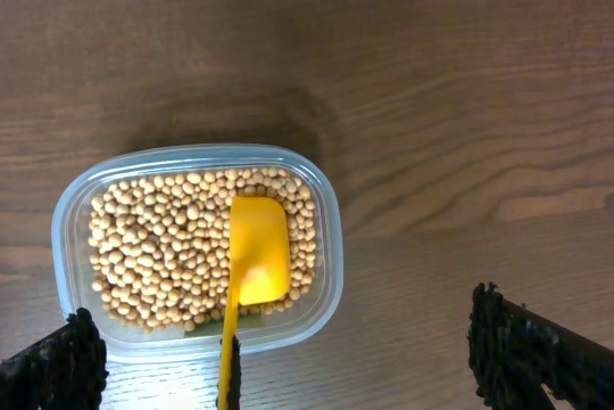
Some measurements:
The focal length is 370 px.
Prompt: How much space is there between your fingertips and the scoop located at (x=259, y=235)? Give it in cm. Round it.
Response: 12 centimeters

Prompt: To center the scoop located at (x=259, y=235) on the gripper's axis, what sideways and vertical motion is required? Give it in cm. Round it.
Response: left by 1 centimeter, then down by 3 centimeters

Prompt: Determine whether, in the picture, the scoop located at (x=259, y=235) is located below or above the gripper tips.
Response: above

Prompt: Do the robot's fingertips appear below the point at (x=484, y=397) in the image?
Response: no

